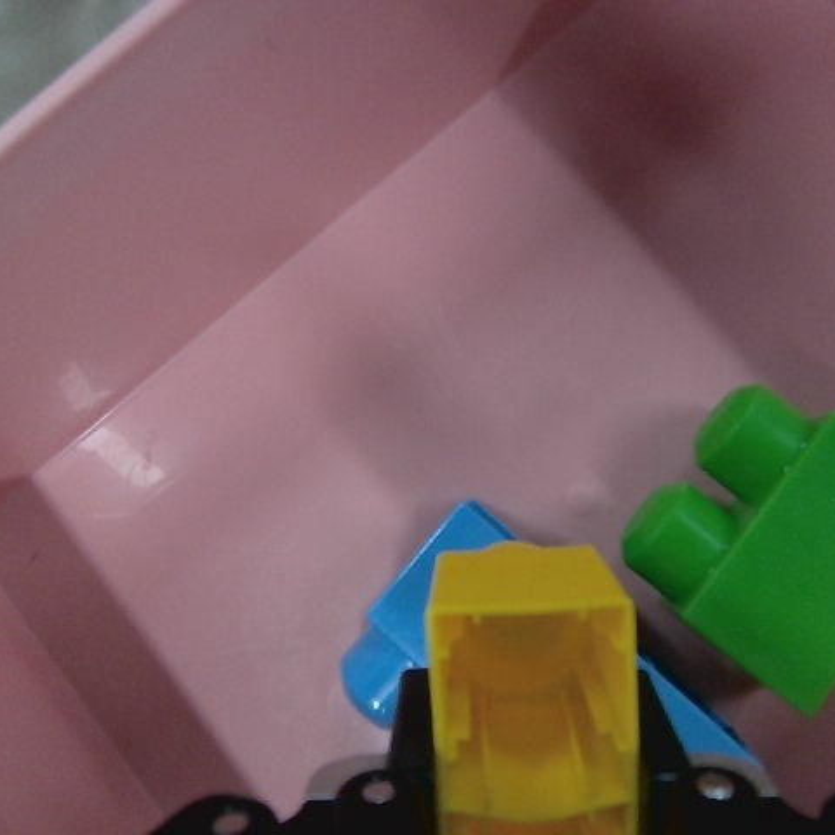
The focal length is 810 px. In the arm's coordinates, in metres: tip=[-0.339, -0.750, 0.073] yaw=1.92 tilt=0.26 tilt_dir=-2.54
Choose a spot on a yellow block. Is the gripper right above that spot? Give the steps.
Yellow block: at (529, 625)
Spot straight below the gripper: (533, 710)
Offset right in the image ≈ -0.001 m
Offset up in the image ≈ 0.018 m
Image right, in the arm's axes = (cos(yaw), sin(yaw)) = (cos(1.92), sin(1.92)) = (-0.342, 0.940)
Image up, in the arm's axes = (-sin(yaw), cos(yaw)) = (-0.940, -0.342)
Move = offset right × image right + offset up × image up = -0.001 × (-0.342, 0.940) + 0.018 × (-0.940, -0.342) = (-0.017, -0.007) m
New position = tip + move = (-0.339, -0.750) + (-0.017, -0.007) = (-0.356, -0.757) m
Length of the move = √((-0.017)² + (-0.007)²) = 0.018 m
Lined up (within 0.02 m)? 0.018 < 0.02, so yes
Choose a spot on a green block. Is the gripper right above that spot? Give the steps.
Green block: at (788, 574)
Spot straight below the gripper: (533, 710)
Offset right in the image ≈ 0.064 m
Offset up in the image ≈ 0.023 m
Image right, in the arm's axes = (cos(yaw), sin(yaw)) = (cos(1.92), sin(1.92)) = (-0.342, 0.940)
Image up, in the arm's axes = (-sin(yaw), cos(yaw)) = (-0.940, -0.342)
Move = offset right × image right + offset up × image up = 0.064 × (-0.342, 0.940) + 0.023 × (-0.940, -0.342) = (-0.044, 0.052) m
New position = tip + move = (-0.339, -0.750) + (-0.044, 0.052) = (-0.383, -0.698) m
Length of the move = √((-0.044)² + 0.052²) = 0.068 m
Lined up (within 0.02 m)? 0.068 ≥ 0.02, so no
